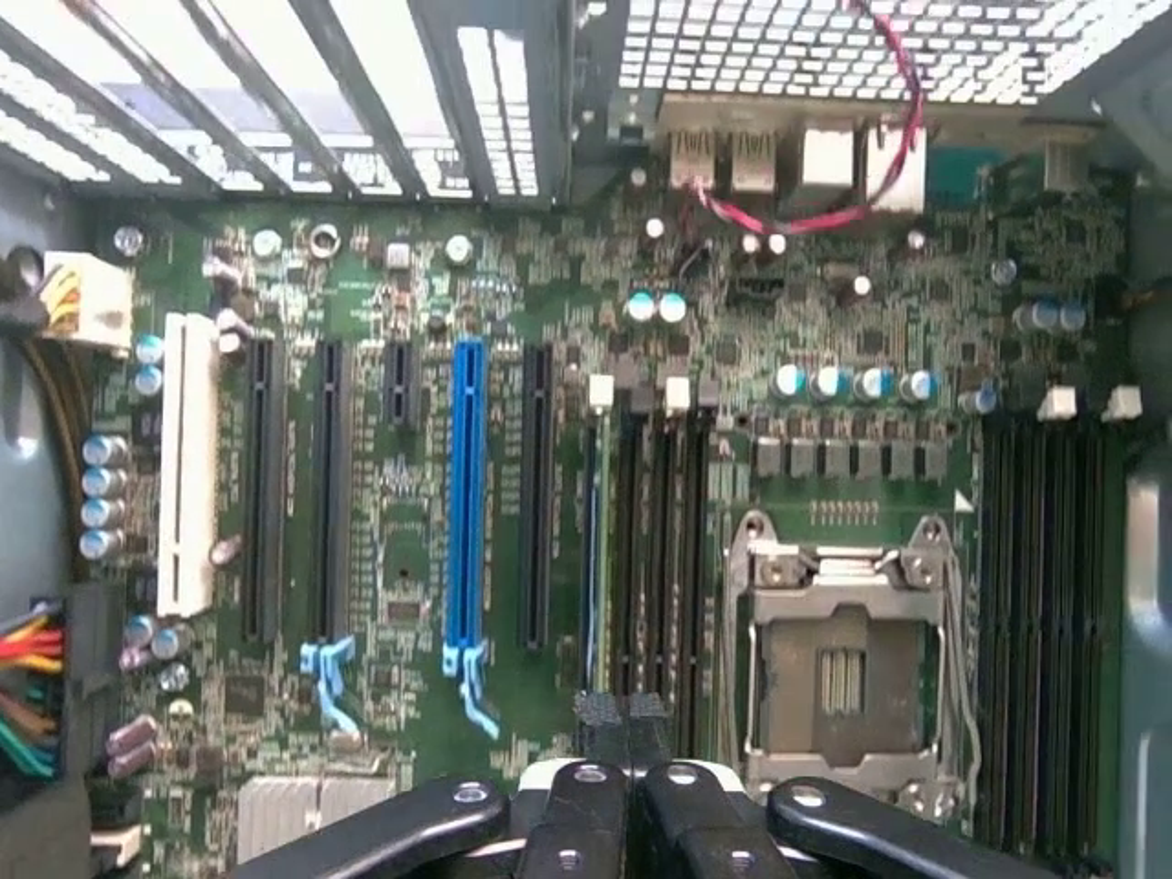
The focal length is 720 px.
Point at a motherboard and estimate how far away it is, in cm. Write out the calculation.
Location: (506, 466)
Opposite edges: (117, 542), (980, 488)
Apparent size = sqrt((980 - 117)^2 + (542 - 488)^2) = 865 px
Physical size: about 27.0 cm
Distance from the camera = focal length * physical size / apparent size = 720 * 27.0 / 865 = 22.5 cm
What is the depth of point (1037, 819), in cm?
22.4
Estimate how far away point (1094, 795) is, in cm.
22.6
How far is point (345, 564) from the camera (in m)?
0.219
